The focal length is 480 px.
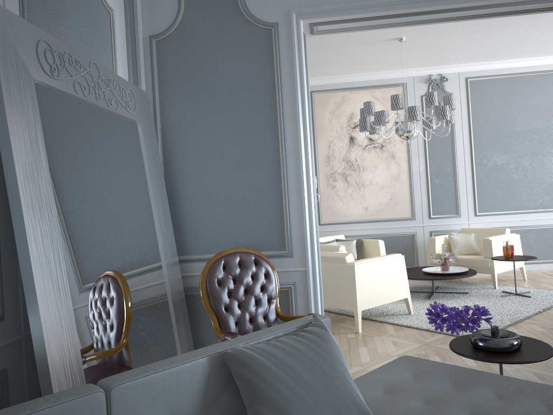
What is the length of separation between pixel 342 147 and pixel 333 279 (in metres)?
2.85

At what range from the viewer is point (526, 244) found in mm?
6250

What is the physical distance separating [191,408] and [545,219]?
6221 mm

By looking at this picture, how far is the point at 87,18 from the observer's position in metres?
2.31

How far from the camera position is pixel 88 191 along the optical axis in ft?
6.55

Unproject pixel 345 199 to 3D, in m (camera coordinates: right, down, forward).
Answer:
(0.94, 0.00, 6.50)

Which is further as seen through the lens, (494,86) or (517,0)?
(494,86)

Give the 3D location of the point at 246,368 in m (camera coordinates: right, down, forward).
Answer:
(-0.08, 0.45, 1.27)

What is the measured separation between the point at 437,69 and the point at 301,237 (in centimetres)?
442

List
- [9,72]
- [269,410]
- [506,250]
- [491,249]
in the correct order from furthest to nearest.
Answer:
[491,249] > [506,250] > [9,72] > [269,410]

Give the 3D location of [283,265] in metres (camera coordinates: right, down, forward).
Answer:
(0.04, 0.41, 2.93)

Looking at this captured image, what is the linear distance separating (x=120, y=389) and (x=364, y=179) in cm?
563

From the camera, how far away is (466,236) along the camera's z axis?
5774mm

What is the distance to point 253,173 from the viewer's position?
2.96 meters

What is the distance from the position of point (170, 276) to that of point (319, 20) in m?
1.79

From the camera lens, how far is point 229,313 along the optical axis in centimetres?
259

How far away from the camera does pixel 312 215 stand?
2929 mm

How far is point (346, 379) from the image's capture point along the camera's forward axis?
4.63ft

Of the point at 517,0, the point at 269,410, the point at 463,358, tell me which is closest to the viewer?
the point at 269,410

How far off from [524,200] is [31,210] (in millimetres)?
6188

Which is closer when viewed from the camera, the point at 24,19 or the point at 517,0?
the point at 24,19

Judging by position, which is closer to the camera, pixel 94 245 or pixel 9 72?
pixel 9 72

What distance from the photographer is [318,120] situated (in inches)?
258
